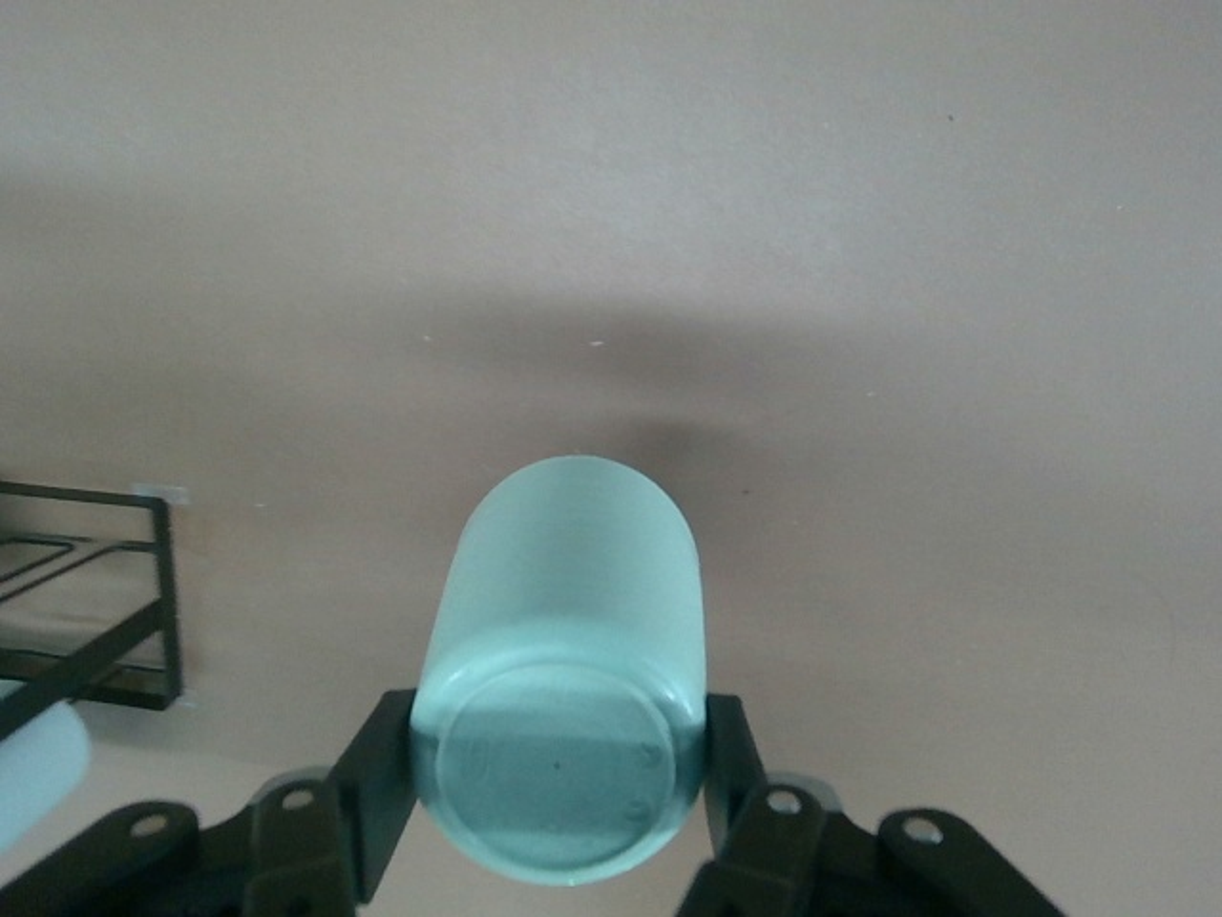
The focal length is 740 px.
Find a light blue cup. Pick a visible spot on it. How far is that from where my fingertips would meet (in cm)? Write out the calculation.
Where the fingertips would meet: pixel (567, 730), depth: about 16.4 cm
Light blue cup: pixel (558, 715), depth: about 13.5 cm
Ahead = object depth - fingertip depth = 13.5 - 16.4 = -2.9 cm
Right of the fingertips: about 0.0 cm
Down from the fingertips: about -1.3 cm
Distance = sqrt(ahead^2 + right^2 + down^2) = sqrt((-2.9)^2 + 0.0^2 + (-1.3)^2) = 3.2 cm
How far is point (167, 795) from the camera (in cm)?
47.1
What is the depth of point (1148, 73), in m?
0.331
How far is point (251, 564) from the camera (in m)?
0.422
